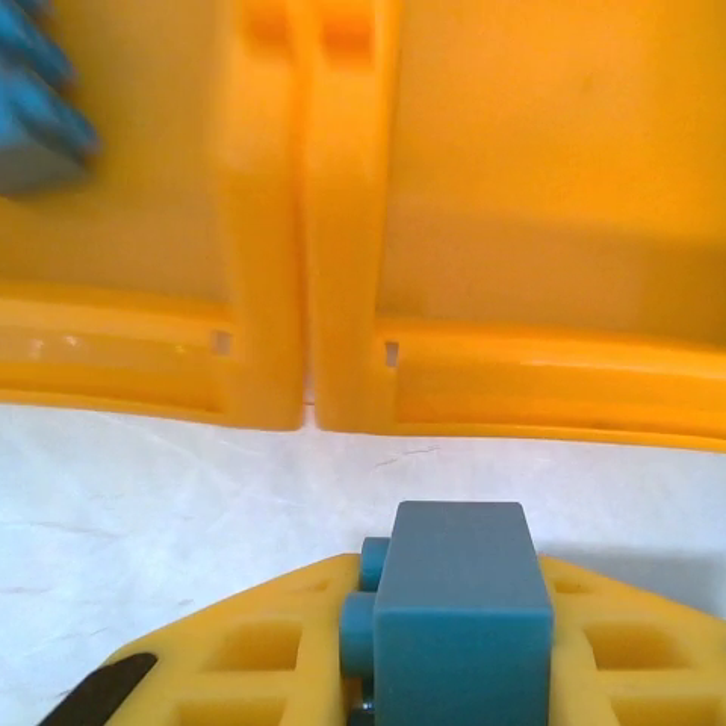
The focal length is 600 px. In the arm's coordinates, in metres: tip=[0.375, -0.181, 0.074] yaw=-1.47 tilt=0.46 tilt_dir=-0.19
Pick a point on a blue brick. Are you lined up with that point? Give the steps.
Blue brick: pixel (463, 608)
Going straight down, the gripper lands at: (444, 589)
Error right in the picture ≈ -0.002 m
Error up in the picture ≈ 0.010 m, after correcting for the viewing angle (in raw pixels, the point is below the landing spot)
Picture right, in the arm's axes = (cos(yaw), sin(yaw)) = (cos(-1.47), sin(-1.47)) = (0.101, -0.995)
Picture up, in the arm's axes = (-sin(yaw), cos(yaw)) = (0.995, 0.101)
Move = error right · picture right + error up · picture up = -0.002 · (0.101, -0.995) + 0.010 · (0.995, 0.101) = (0.010, 0.003) m
Goal = tip + move = (0.375, -0.181) + (0.010, 0.003) = (0.385, -0.178) m
Length of the move = √(0.010² + 0.003²) = 0.010 m
Lined up (within 0.02 m)? 0.010 < 0.02, so yes
